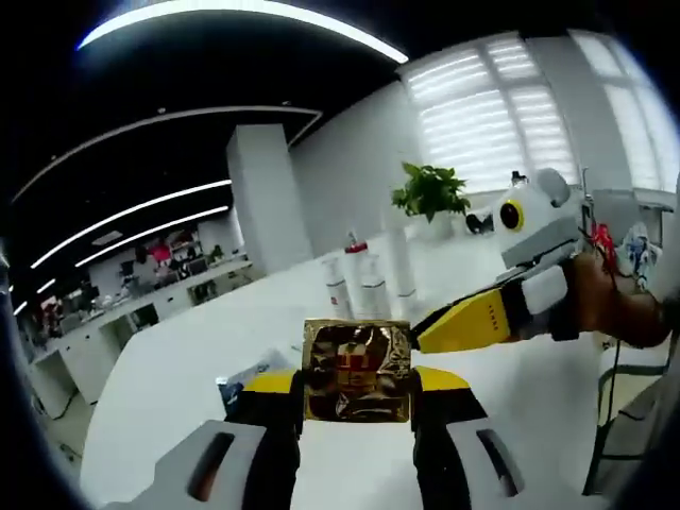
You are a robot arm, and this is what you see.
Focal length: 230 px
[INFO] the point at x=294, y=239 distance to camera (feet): 10.1
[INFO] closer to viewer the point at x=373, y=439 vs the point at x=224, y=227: point at x=373, y=439
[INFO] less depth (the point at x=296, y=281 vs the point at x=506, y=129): point at x=296, y=281
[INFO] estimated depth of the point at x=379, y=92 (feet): 7.5
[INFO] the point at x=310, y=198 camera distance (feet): 12.1
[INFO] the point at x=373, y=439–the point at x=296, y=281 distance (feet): 2.3
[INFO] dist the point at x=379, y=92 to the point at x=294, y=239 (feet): 7.8
